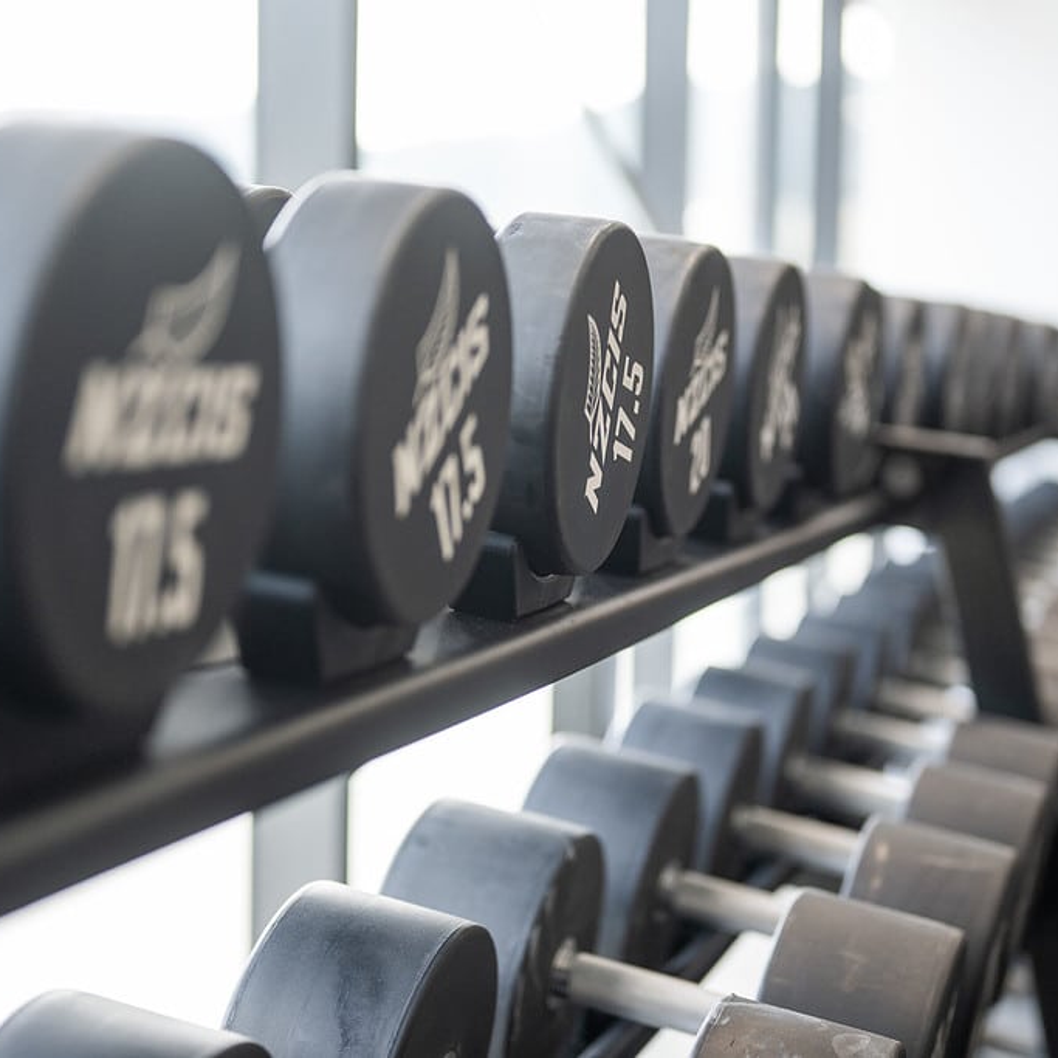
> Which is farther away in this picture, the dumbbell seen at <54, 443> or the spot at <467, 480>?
the spot at <467, 480>
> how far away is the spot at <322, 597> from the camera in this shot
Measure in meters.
~0.857 metres
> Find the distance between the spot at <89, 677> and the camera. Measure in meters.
~0.707 metres
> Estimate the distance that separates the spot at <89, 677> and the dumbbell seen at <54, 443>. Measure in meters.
~0.077 metres
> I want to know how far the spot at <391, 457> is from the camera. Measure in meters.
~0.847 metres
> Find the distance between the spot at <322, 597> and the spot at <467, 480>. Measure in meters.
~0.093 metres
